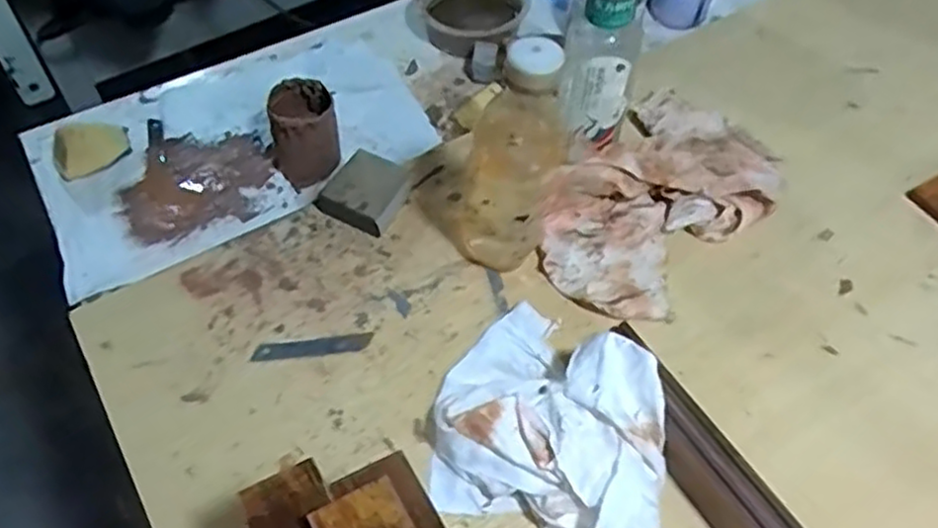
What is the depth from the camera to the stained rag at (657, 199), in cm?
65.1
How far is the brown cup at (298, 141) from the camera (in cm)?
69.9
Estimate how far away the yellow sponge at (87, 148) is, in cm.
72.8
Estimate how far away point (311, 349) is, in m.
0.601
